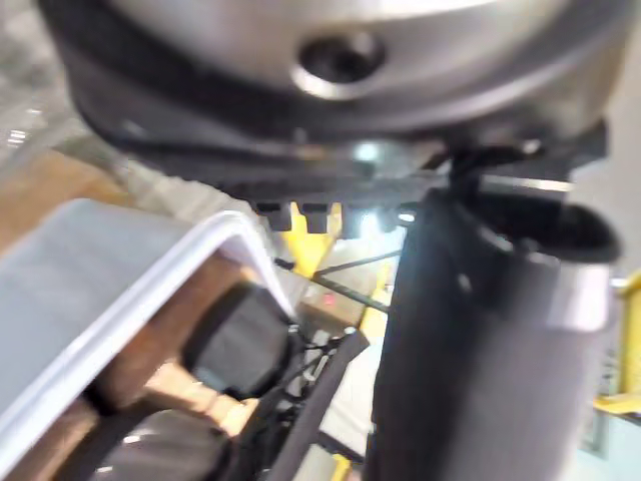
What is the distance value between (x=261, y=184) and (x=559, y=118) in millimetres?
55

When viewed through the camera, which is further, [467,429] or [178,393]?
[178,393]

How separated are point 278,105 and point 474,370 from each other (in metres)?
0.05

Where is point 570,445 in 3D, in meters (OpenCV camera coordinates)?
(0.040, 0.032, 0.050)

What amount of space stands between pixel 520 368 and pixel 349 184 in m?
0.05

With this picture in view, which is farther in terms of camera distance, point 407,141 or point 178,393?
point 178,393

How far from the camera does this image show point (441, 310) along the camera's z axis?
0.05m

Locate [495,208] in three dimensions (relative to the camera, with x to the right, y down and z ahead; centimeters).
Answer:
(2.8, -0.8, 5.3)

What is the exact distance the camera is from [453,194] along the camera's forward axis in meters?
0.06

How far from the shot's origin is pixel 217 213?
0.38 metres

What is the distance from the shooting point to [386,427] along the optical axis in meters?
0.07

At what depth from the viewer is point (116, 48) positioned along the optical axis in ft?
0.13

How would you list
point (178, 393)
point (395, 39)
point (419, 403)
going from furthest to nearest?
point (178, 393) > point (419, 403) > point (395, 39)

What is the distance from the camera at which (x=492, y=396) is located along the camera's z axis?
50 mm

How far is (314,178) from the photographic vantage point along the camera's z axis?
0.198 ft

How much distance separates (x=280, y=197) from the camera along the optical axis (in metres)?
0.08

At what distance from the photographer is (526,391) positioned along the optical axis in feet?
0.16

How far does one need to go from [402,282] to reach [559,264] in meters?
0.03

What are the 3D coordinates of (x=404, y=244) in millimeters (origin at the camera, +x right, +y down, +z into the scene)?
(15, -2, 64)

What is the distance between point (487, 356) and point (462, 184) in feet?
0.10

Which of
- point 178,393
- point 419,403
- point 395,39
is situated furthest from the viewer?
point 178,393
